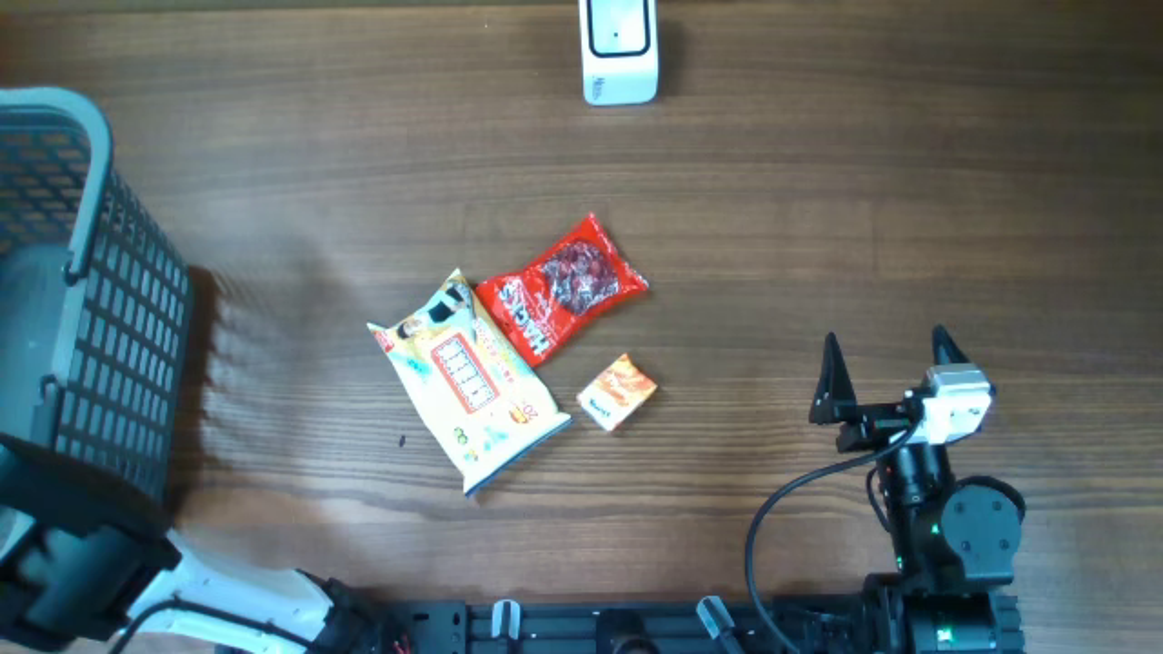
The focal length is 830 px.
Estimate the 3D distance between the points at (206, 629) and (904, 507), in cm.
52.9
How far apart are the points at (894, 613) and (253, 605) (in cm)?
48.1
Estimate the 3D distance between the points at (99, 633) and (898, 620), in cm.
55.1
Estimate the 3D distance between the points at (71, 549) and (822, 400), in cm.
57.1
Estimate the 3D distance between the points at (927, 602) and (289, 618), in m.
0.493
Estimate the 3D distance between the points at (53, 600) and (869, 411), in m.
0.578
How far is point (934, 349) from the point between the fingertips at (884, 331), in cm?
5.1
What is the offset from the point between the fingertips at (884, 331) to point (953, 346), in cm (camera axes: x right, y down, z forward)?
5.3, 1.3, -2.0
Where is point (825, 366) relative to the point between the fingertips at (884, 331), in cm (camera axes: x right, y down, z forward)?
-5.4, 3.1, -0.6
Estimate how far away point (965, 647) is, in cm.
62.3
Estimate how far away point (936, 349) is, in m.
0.744
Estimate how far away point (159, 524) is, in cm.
48.6
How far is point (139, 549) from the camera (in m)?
0.483
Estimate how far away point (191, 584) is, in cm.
53.4
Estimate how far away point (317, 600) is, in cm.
66.8
